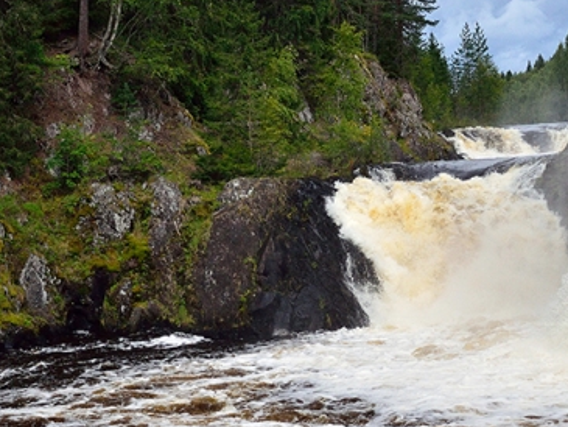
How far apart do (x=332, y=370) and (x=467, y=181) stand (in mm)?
11211

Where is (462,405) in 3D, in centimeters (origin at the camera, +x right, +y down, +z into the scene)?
(285, 307, 1397)

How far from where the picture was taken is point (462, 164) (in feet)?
92.8

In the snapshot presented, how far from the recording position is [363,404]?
1425cm

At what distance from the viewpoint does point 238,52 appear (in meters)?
32.1

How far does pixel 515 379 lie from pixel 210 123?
15115 mm

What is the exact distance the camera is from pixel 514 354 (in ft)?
57.7

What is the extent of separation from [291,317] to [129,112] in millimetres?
9023

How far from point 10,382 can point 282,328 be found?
7525 millimetres

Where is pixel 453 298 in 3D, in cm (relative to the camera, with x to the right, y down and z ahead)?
(461, 229, 2356)

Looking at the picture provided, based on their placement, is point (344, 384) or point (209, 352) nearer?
point (344, 384)

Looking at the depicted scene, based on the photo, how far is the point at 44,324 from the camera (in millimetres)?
19752

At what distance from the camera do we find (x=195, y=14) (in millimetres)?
27752

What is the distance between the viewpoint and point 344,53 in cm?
3959

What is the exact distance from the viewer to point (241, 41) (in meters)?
32.6

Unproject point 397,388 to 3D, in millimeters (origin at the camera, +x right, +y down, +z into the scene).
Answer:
(1982, 3072, 15242)

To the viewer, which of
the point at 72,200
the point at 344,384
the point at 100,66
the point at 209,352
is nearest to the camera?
the point at 344,384

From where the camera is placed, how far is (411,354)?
1823 centimetres

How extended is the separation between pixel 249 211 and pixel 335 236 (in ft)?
8.68

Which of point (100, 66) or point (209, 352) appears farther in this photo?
point (100, 66)

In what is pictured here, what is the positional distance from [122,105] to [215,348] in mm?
10062

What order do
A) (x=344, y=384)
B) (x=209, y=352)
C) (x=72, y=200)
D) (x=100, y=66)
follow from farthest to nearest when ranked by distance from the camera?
(x=100, y=66) > (x=72, y=200) > (x=209, y=352) > (x=344, y=384)

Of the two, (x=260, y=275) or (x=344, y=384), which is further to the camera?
(x=260, y=275)
